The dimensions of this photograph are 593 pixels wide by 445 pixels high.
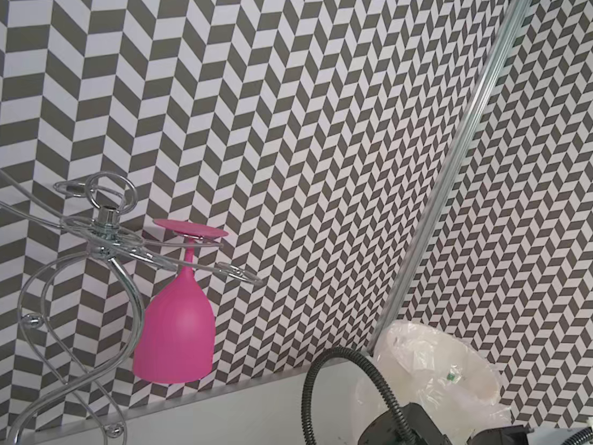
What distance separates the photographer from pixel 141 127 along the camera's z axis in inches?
19.33

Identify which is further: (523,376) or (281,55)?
(523,376)

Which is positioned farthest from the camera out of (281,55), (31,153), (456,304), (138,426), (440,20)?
(456,304)

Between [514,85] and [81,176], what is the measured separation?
29.42 inches

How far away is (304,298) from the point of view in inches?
28.66

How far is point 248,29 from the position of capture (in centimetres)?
50.4

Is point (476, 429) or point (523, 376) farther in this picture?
point (523, 376)

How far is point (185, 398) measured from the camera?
0.664 meters

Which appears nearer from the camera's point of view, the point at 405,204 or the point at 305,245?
the point at 305,245

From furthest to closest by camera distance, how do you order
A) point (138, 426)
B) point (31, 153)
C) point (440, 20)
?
point (440, 20)
point (138, 426)
point (31, 153)

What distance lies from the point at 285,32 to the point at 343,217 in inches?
11.70

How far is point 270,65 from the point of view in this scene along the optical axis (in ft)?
1.748

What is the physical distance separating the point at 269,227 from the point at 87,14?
29.8cm

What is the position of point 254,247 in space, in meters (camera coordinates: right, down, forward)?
(-0.059, 0.042, 0.625)

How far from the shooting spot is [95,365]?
574mm

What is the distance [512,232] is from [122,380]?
0.728 m

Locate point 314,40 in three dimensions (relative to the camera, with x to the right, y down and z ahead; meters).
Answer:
(0.034, -0.230, 0.547)

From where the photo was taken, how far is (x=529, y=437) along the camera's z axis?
27.0 cm

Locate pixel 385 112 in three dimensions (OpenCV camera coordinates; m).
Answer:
(0.162, -0.184, 0.658)

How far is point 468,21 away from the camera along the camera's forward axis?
2.242 ft

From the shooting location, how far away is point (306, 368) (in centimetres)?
82.0

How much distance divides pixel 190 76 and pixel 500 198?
0.593m

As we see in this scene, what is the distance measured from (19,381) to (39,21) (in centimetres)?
37.0
